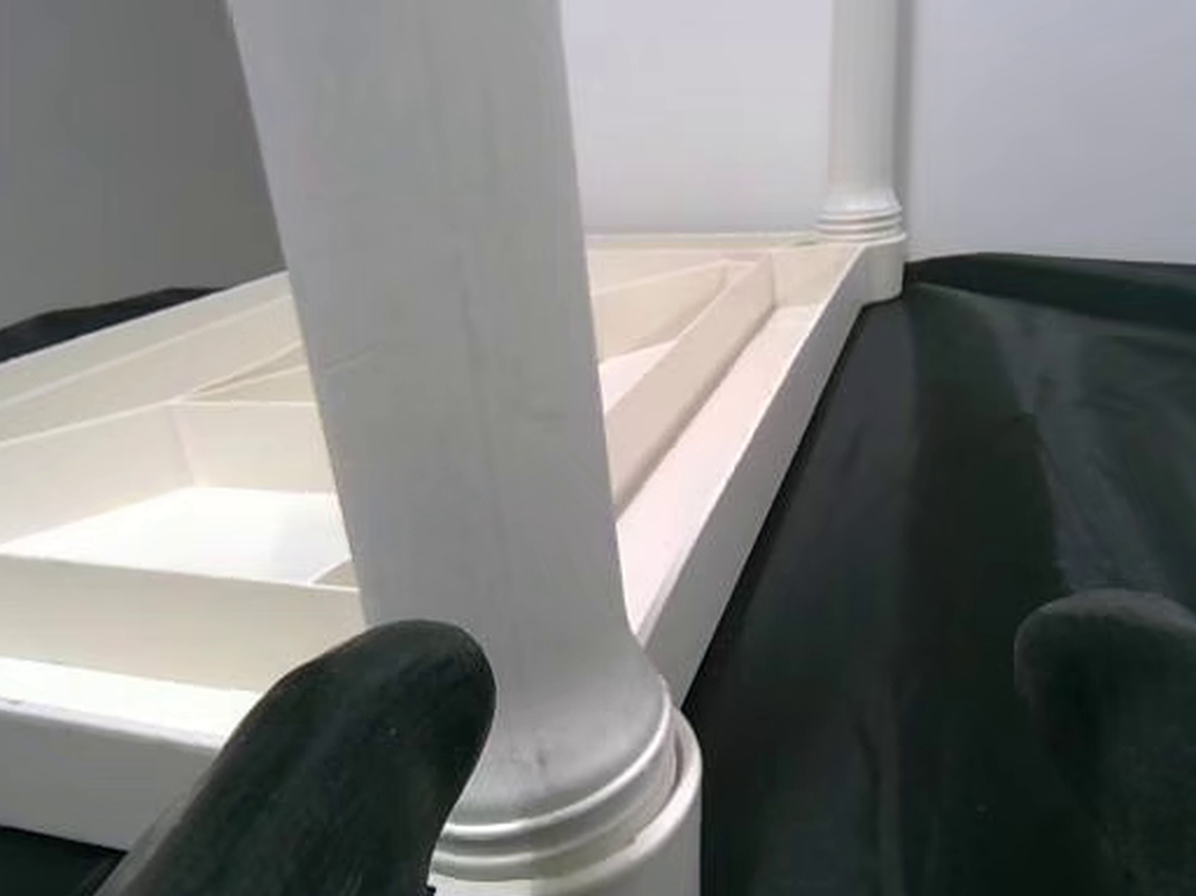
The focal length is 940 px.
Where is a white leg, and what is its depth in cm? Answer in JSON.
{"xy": [411, 117], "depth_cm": 10.0}
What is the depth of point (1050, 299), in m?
0.558
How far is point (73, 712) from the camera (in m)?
0.165
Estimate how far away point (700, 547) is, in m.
0.238
